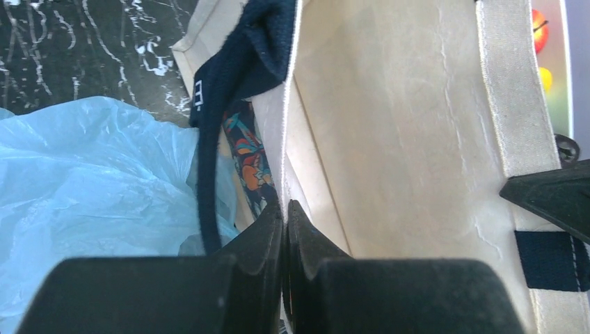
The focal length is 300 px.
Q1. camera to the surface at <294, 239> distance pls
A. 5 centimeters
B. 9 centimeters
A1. B.

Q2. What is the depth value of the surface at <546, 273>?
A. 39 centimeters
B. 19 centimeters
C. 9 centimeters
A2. B.

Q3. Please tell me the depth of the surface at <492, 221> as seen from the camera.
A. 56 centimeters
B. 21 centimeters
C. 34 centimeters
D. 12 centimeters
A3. B.

